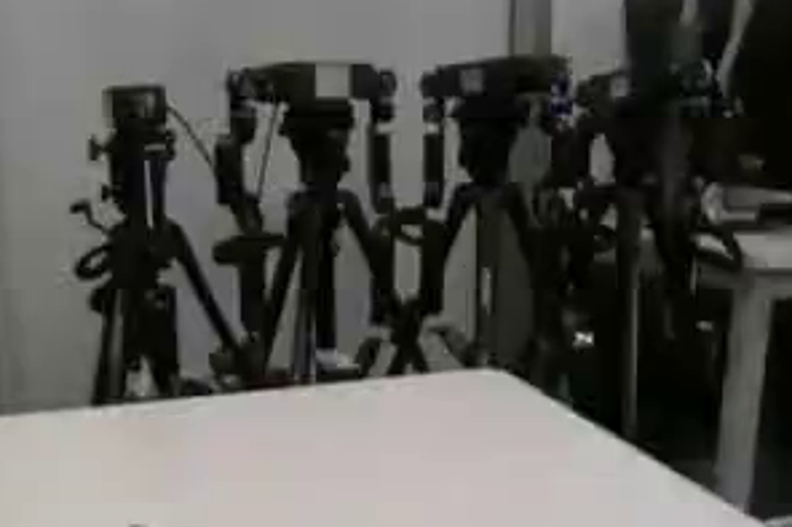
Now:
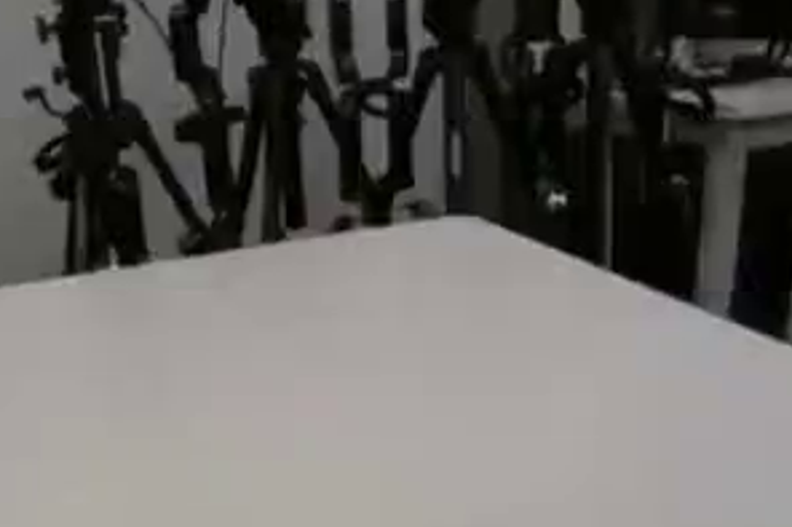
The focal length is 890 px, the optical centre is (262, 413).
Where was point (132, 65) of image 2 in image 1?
[177, 186]
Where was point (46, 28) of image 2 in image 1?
[98, 148]
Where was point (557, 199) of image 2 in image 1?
[583, 338]
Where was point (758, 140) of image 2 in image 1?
[784, 290]
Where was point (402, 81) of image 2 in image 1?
[436, 211]
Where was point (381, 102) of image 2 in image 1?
[415, 231]
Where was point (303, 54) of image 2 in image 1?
[342, 185]
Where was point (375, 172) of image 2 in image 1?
[406, 297]
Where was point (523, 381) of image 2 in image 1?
out of view
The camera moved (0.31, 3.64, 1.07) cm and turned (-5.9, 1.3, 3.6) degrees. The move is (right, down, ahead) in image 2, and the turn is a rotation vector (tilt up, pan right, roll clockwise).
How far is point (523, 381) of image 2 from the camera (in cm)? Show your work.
In image 1: out of view, so can't triangulate
Depth by eye ≈ 43.6 cm
